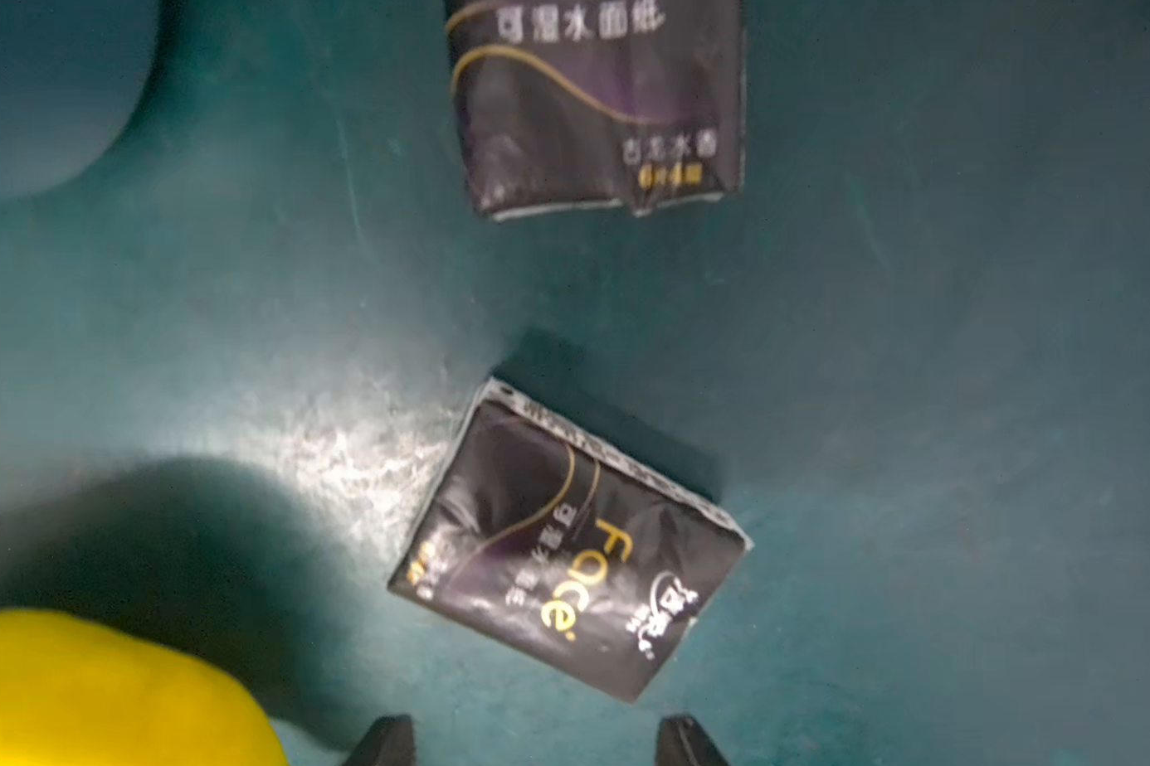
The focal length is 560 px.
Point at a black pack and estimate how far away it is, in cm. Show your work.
Position in the image: (596, 44)
Opposite edges: (451, 85), (744, 81)
Span in the image = √((744 - 451)² + (85 - 81)²) = 293 px
Physical span ≈ 4.6 cm
Depth = focal length × physical span / span in the image = 560 × 4.6 / 293 = 8.8 cm
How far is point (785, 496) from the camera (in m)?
0.134
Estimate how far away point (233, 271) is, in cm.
11.9
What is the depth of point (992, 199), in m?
0.111
